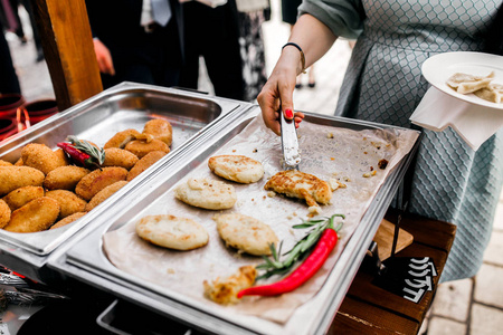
the red chili pepper near (301,270) / the rosemary sprig near (297,248) distance:
0.041 m
the fried croquette near (34,216) to the point at (427,105) dist:
0.607 m
the rosemary sprig near (297,248) observed depth:
0.654 m
the red chili pepper near (301,270) range from camera:
0.619 m
farther from viewpoint the point at (427,105) vs the round potato patty near (172,232):
the point at (427,105)
z offset the point at (1,121) from the point at (366,140):
0.161 m
